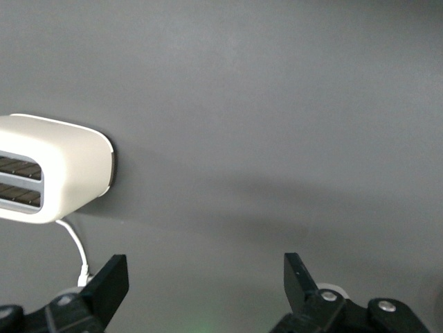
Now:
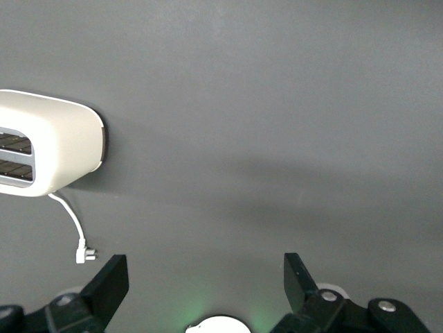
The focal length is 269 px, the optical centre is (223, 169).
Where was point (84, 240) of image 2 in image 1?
[87, 266]
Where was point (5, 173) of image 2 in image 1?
[13, 198]
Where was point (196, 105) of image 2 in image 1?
[206, 132]
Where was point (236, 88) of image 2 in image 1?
[247, 116]
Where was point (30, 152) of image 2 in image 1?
[39, 178]
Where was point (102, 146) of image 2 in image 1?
[111, 171]
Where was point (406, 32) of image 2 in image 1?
[417, 65]
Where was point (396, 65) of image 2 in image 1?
[408, 96]
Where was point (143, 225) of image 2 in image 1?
[148, 253]
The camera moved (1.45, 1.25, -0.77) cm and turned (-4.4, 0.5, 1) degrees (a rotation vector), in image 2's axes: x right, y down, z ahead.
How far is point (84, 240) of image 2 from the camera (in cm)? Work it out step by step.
Match in image 1: (87, 266)
Lens distortion: small
With the camera's turn undone = (87, 266) rotated by (4.4, -0.5, -1) degrees = (89, 246)
Disparity in y = 246 − 240 = 6 px, too small to triangulate
Depth ≈ 60.2 cm
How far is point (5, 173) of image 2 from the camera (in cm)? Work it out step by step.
Match in image 1: (13, 198)
Lens distortion: small
With the camera's turn undone = (13, 198) rotated by (4.4, -0.5, -1) degrees = (11, 181)
Disparity in y = 181 − 173 = 8 px, too small to triangulate
Depth ≈ 41.1 cm
